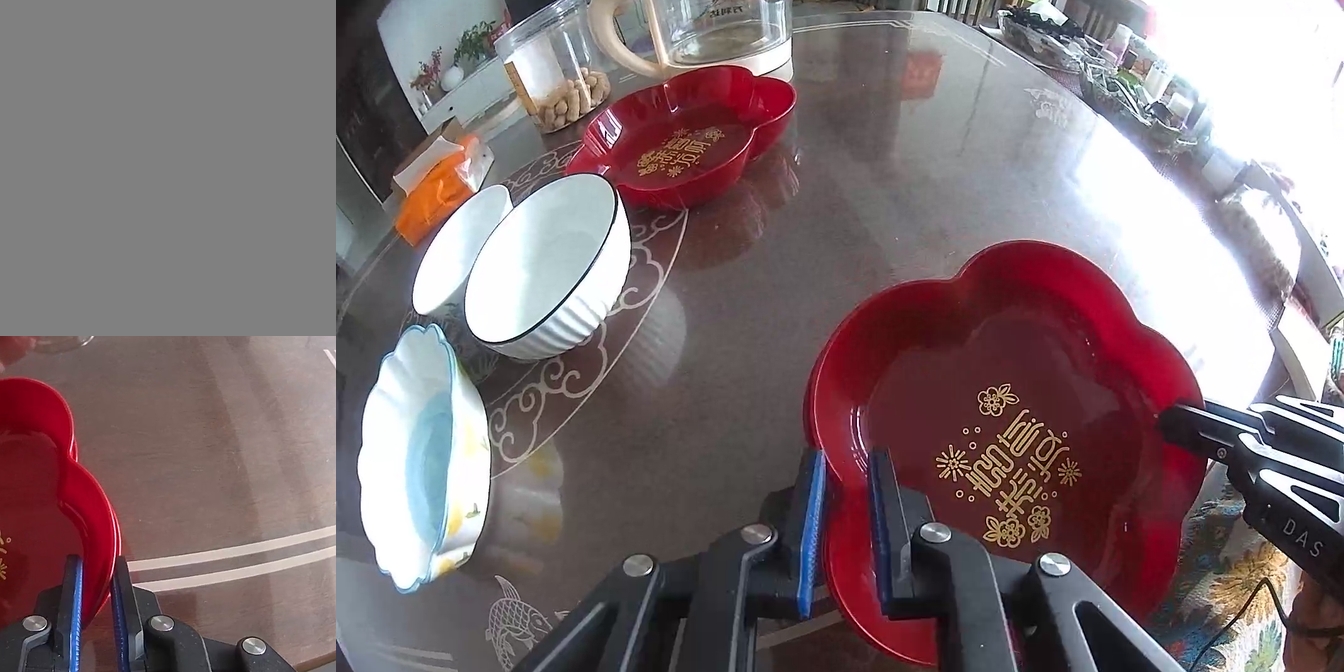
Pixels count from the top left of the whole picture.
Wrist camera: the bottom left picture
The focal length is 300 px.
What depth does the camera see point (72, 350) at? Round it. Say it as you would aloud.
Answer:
twenty-four centimetres
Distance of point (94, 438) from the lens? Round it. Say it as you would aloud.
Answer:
twenty-one centimetres
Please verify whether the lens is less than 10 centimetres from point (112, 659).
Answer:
no
